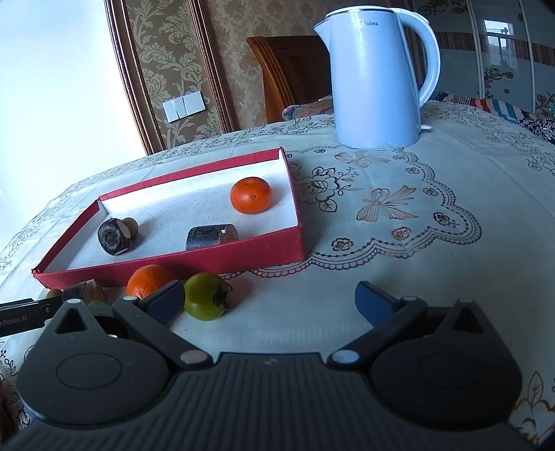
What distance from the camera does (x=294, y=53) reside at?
46.48 inches

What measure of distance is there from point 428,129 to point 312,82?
104.0 centimetres

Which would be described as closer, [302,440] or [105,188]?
[302,440]

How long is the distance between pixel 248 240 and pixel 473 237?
190 millimetres

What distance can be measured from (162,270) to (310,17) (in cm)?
175.3

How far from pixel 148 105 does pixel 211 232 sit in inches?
36.26

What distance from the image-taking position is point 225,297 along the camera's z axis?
168 mm

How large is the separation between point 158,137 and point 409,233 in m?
0.999

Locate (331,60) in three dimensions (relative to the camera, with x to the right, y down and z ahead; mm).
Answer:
(103, -263, 362)

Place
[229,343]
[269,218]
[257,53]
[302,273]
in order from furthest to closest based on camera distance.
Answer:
[257,53], [269,218], [302,273], [229,343]

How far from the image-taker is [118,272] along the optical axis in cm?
20.2

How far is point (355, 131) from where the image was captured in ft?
1.251

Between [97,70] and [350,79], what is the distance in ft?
3.161

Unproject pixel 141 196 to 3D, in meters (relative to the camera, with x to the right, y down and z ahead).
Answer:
(-0.202, -0.035, 0.371)

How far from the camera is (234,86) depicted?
1133 millimetres

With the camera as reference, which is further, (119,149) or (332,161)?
(119,149)

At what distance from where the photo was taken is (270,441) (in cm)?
3.2

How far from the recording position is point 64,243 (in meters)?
0.283

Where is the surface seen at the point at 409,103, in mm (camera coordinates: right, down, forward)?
(221, -183, 335)

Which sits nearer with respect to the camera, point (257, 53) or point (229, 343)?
point (229, 343)

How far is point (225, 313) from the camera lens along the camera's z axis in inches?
6.89

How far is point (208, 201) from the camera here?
1.068 ft

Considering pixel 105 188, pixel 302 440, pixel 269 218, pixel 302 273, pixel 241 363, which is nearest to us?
pixel 302 440
